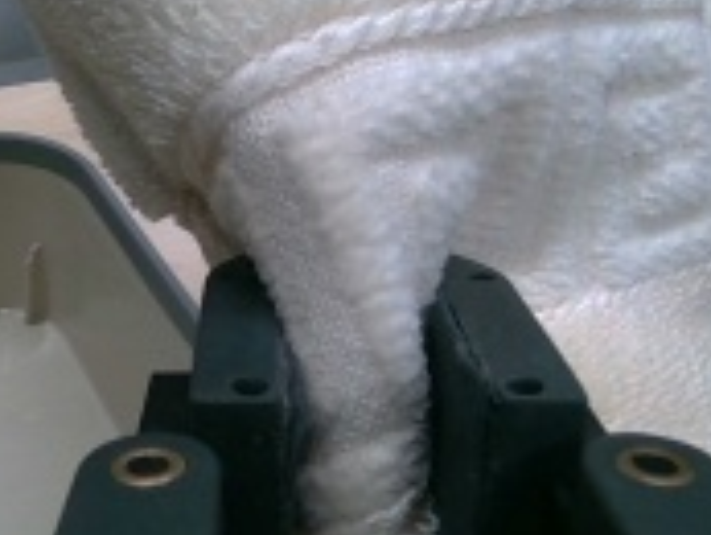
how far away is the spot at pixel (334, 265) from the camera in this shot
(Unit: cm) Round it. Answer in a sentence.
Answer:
Seen from the camera, the spot at pixel (334, 265) lies at a depth of 9 centimeters.
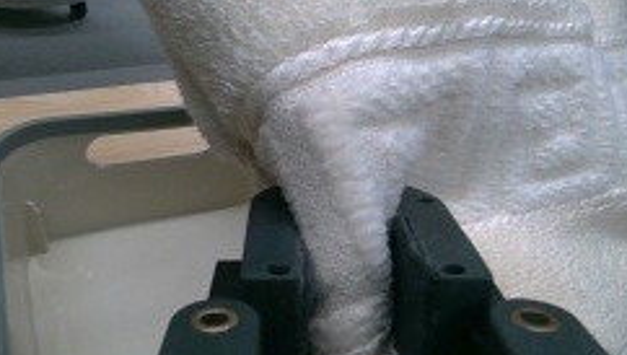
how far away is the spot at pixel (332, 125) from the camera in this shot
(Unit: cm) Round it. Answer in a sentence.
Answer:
Seen from the camera, the spot at pixel (332, 125) lies at a depth of 9 centimeters.
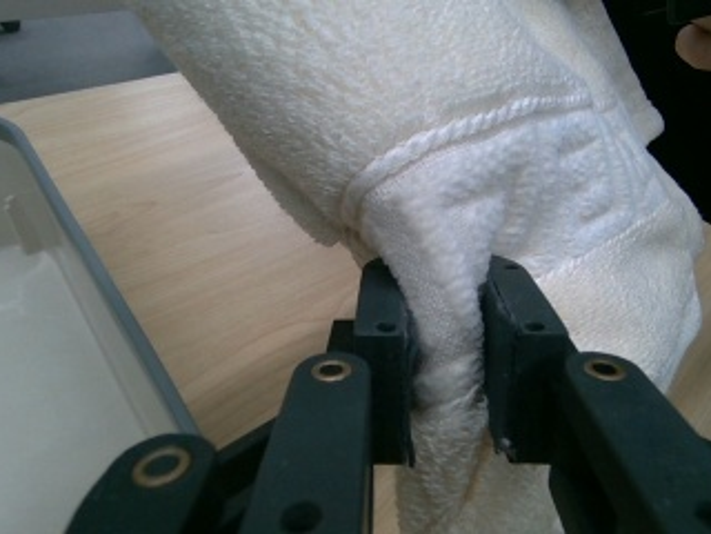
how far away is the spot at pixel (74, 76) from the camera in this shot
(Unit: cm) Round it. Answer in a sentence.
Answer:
Seen from the camera, the spot at pixel (74, 76) lies at a depth of 161 centimeters.
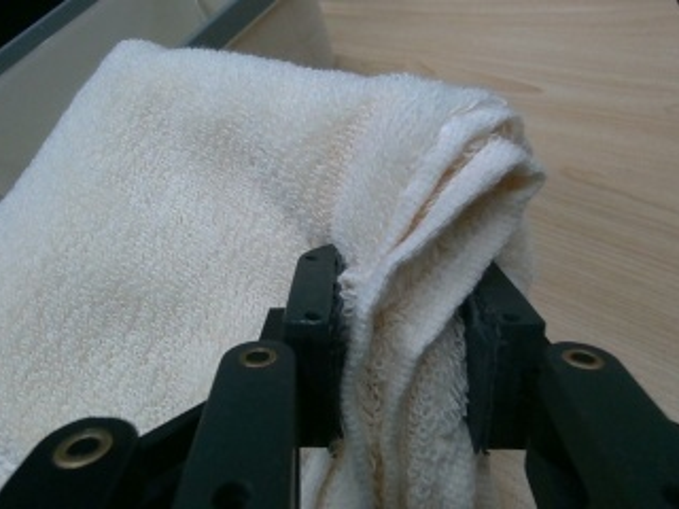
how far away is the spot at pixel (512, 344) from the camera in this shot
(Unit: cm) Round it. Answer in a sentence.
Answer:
Seen from the camera, the spot at pixel (512, 344) lies at a depth of 7 centimeters.
